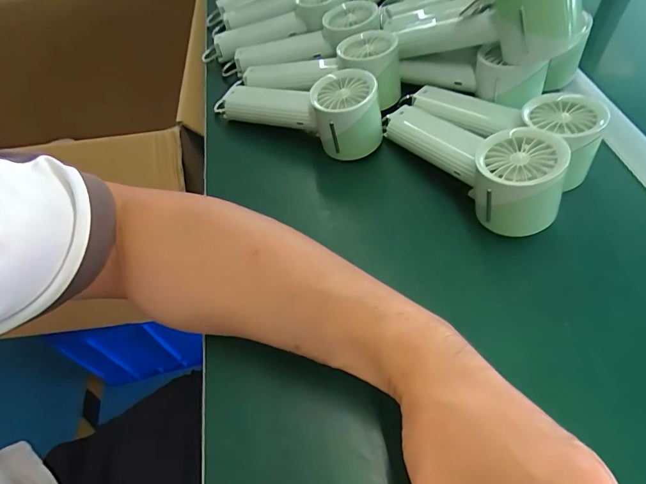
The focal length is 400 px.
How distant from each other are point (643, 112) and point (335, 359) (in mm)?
1185

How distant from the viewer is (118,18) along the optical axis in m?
0.702

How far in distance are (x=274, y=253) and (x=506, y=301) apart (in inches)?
8.06

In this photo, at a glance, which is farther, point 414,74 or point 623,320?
point 414,74

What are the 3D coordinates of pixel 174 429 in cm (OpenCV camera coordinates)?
(-15.0, 19.0, 40.5)

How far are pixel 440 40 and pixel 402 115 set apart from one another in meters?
0.084

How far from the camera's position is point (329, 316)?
0.223 meters

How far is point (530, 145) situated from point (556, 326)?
0.466 ft

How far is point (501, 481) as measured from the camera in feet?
0.522

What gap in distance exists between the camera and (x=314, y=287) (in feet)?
0.752

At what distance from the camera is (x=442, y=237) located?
1.146 feet

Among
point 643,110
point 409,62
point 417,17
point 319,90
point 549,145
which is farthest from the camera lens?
point 643,110

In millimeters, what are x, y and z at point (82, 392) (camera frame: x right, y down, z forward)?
(-626, 393, 1040)

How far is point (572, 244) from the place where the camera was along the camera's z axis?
331 mm

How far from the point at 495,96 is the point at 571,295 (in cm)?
19.3

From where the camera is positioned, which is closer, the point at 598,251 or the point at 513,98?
the point at 598,251

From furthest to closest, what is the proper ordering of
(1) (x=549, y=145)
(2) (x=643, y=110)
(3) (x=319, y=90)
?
1. (2) (x=643, y=110)
2. (3) (x=319, y=90)
3. (1) (x=549, y=145)

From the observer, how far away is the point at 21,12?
790 mm

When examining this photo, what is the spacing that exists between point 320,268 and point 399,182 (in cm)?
16.1

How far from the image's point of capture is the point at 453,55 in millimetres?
405

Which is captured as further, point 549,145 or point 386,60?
point 386,60

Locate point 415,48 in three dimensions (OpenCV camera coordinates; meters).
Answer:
(0.093, -0.196, 0.403)

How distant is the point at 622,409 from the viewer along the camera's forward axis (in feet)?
0.893
